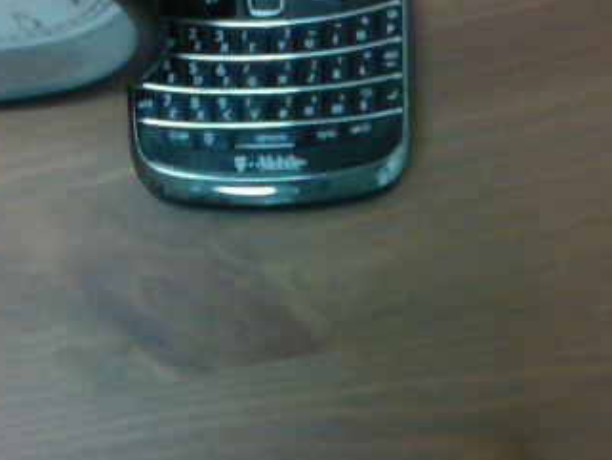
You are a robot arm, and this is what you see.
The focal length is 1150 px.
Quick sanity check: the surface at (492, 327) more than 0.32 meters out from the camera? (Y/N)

N

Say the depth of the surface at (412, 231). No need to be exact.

About 0.26 meters.

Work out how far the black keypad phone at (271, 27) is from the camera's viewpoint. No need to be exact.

The black keypad phone at (271, 27) sits about 0.25 meters away.

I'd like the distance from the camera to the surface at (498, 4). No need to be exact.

Maybe 0.26 meters.

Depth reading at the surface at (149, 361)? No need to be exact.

About 0.26 meters from the camera.

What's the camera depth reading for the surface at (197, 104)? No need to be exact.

Depth: 0.25 meters.

